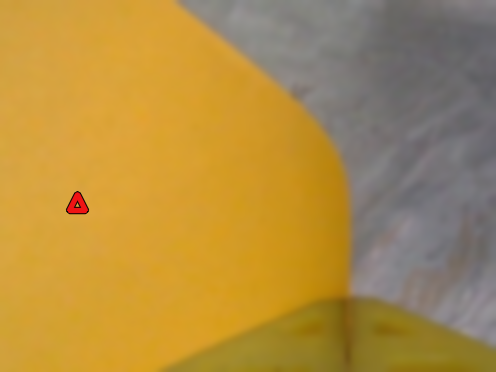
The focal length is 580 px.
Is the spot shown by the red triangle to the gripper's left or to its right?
left
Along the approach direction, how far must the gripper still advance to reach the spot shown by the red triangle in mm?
32 mm
